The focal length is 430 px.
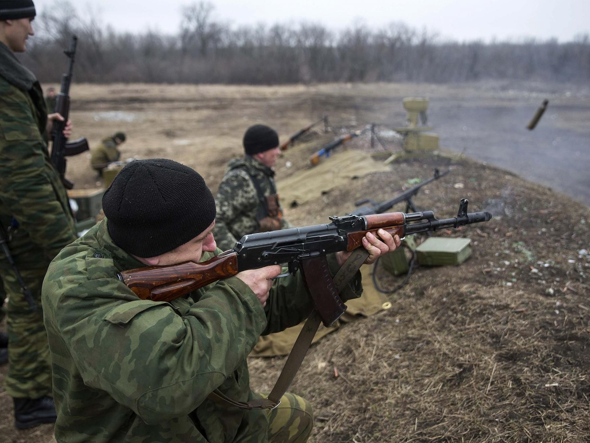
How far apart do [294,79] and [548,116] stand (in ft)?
52.4

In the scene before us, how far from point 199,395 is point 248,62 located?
32.2 m

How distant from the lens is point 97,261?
166 cm

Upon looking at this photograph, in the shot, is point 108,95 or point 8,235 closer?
point 8,235

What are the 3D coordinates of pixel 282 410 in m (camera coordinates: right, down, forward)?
(-0.06, 1.01, 2.33)

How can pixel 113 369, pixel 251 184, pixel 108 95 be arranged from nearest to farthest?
pixel 113 369
pixel 251 184
pixel 108 95

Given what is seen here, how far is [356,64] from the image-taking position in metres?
33.1

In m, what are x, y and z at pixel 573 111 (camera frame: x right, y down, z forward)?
(13.83, -5.45, 20.84)

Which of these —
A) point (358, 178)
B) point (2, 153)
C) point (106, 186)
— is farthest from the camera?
point (106, 186)

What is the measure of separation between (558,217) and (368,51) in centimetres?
3247

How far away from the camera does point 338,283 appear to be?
2.35m

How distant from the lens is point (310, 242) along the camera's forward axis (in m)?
2.25

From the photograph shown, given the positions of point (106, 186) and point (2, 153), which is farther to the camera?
point (106, 186)

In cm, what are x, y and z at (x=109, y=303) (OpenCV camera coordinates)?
(-65, 29, 157)

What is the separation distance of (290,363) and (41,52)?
114ft

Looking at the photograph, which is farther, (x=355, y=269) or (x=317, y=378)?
(x=317, y=378)

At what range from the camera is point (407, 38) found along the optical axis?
37621 mm

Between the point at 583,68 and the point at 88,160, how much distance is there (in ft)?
105

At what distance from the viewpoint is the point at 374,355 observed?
12.0 feet

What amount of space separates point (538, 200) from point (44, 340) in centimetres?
645

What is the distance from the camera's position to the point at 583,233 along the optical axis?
530cm

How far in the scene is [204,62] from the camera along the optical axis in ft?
109

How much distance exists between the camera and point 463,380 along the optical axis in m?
3.02
